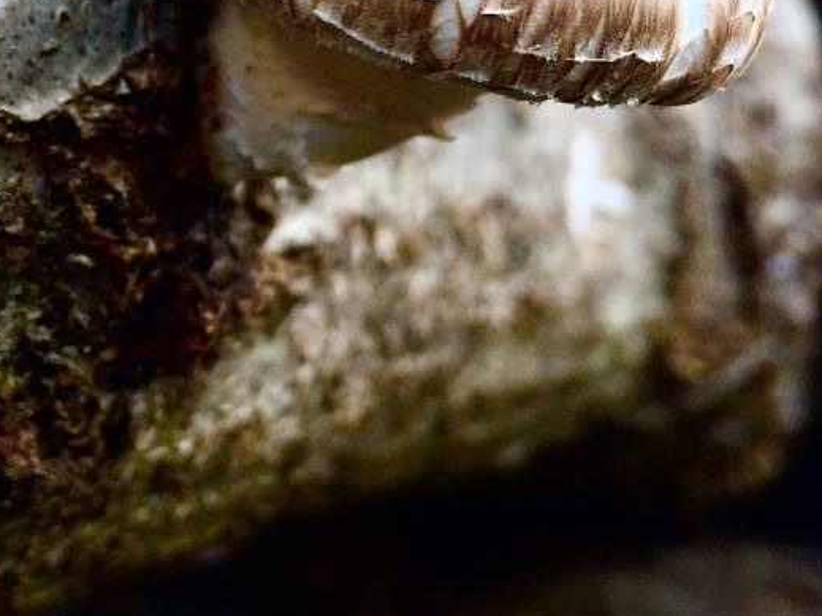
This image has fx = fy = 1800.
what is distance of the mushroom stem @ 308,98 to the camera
~0.200 m

